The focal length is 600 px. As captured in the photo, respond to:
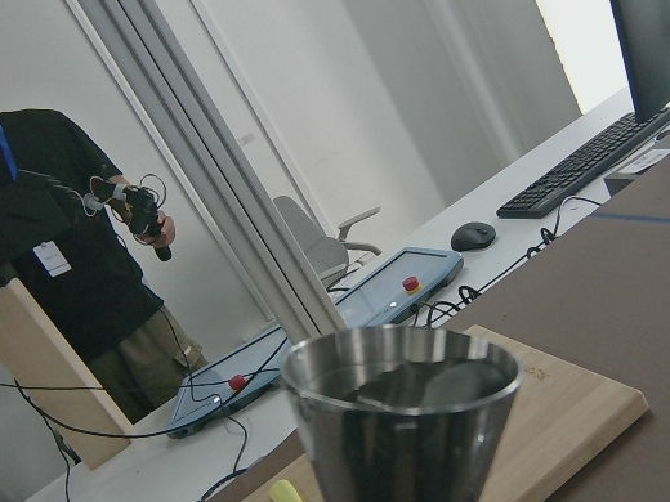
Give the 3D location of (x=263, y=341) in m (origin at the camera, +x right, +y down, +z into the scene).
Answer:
(-0.148, 0.189, 1.249)

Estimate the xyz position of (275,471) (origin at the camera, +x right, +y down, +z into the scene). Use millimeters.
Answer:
(-64, 236, 640)

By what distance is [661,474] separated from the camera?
1.292 ft

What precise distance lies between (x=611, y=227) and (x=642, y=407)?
347mm

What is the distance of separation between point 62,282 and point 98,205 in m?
0.429

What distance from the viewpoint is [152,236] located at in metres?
1.333

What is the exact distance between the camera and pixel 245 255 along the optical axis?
0.631 m

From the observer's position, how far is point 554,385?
0.505 meters

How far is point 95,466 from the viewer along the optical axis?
3.930ft

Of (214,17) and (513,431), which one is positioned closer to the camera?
(513,431)

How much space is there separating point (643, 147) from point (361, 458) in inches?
47.30

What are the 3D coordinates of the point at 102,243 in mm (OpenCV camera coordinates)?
(-611, -19, 1596)

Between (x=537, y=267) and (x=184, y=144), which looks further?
(x=537, y=267)

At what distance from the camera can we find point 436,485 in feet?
0.567

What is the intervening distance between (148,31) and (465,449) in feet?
1.741

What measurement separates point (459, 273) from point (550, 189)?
27.6 cm

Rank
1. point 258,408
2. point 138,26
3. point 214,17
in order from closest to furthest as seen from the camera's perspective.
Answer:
point 138,26
point 258,408
point 214,17

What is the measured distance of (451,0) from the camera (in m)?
2.452

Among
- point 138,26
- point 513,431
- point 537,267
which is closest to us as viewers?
point 513,431

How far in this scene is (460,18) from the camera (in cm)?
247.0

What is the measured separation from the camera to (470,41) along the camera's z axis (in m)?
2.488

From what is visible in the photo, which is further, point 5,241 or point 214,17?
point 214,17

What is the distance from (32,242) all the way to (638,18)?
1099 millimetres
